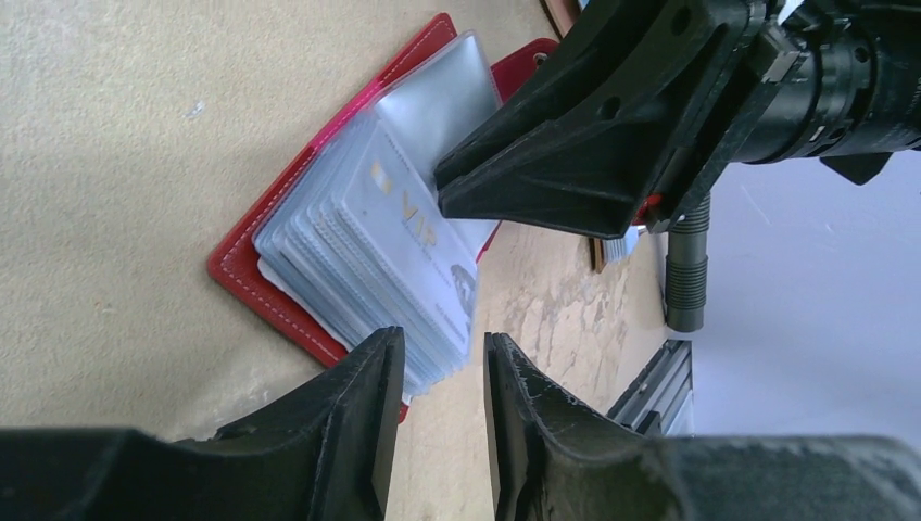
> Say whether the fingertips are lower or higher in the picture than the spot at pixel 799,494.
Higher
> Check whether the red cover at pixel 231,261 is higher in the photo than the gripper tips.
Yes
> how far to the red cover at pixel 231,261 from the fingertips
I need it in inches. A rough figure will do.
About 3 in
